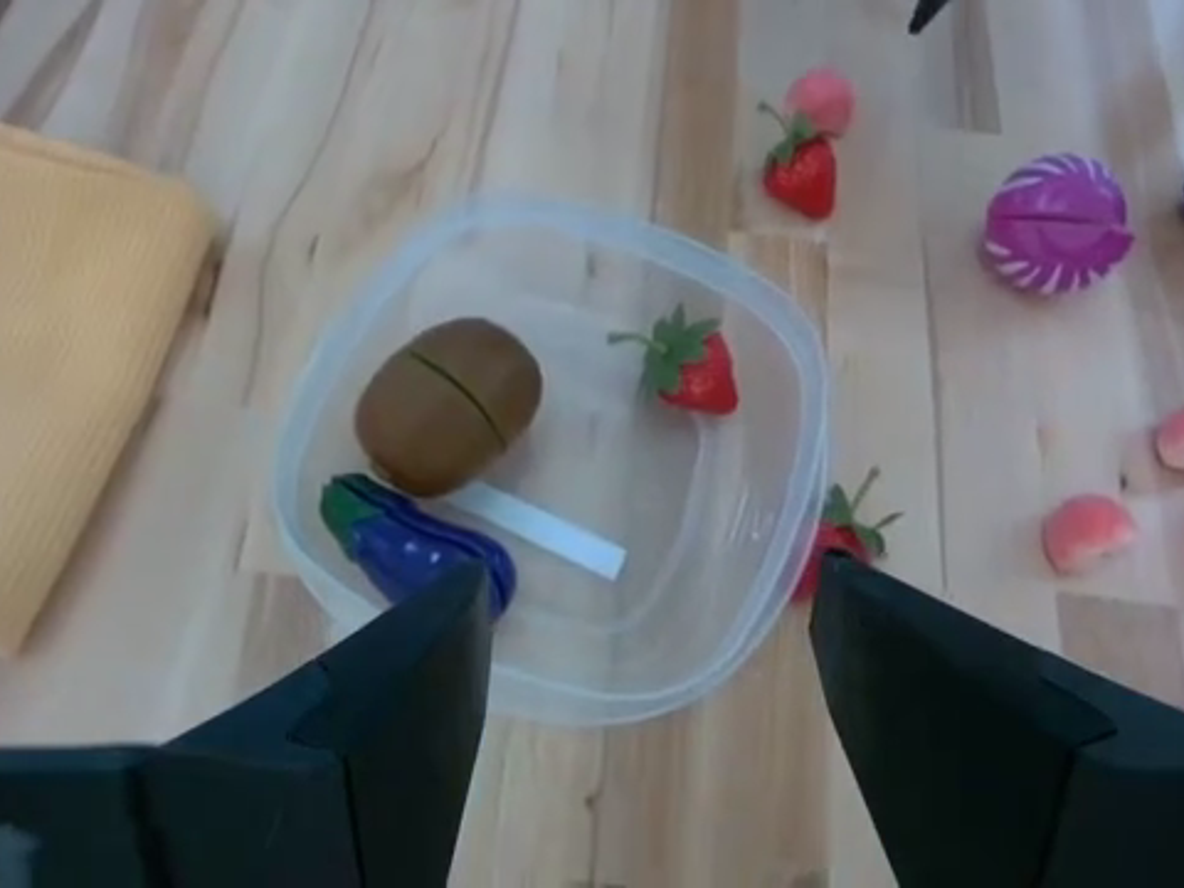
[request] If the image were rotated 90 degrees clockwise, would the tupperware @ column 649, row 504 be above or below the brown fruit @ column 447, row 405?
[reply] below
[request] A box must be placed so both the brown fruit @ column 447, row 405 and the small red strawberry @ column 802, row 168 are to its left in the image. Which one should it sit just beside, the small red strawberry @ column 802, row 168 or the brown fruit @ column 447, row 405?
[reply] the small red strawberry
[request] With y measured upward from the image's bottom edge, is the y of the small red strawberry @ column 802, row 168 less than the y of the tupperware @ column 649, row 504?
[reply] no
